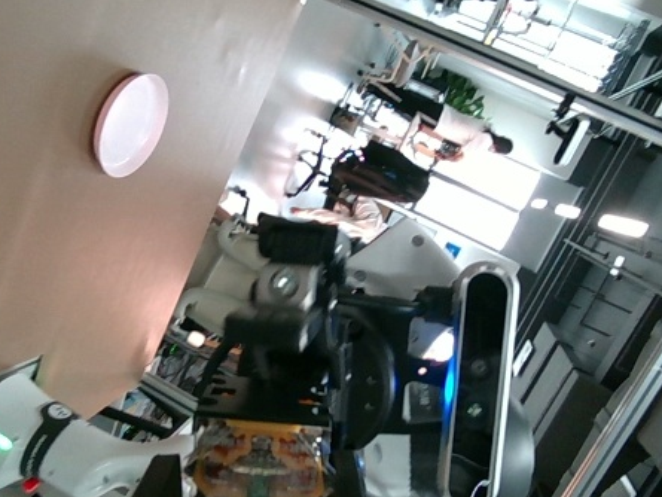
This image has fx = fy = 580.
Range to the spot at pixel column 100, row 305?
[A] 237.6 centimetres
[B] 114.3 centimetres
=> B
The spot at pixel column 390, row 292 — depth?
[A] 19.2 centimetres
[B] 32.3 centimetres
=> B
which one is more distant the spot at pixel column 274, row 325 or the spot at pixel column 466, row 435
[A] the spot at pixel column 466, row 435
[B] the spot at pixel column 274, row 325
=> A
